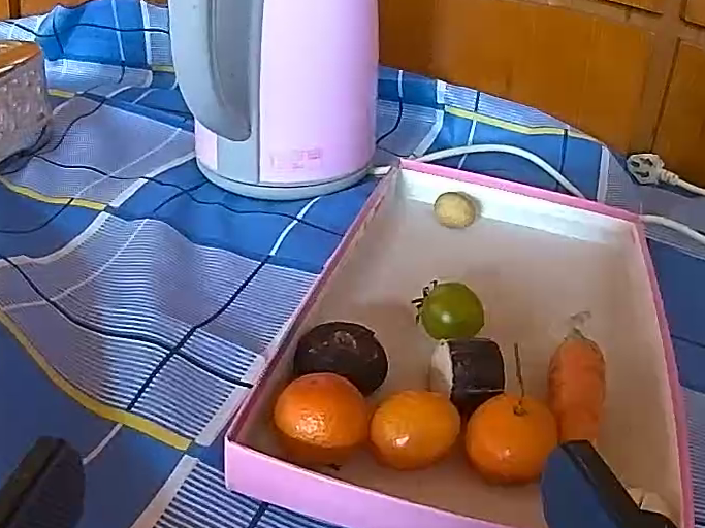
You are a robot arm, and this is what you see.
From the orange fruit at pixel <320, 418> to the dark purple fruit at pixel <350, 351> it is 5.3cm.
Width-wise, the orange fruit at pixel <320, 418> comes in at 3.6cm.
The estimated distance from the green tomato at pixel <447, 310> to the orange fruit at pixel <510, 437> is 9.1cm.
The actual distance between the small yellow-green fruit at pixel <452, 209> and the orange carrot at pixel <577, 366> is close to 17.6cm.
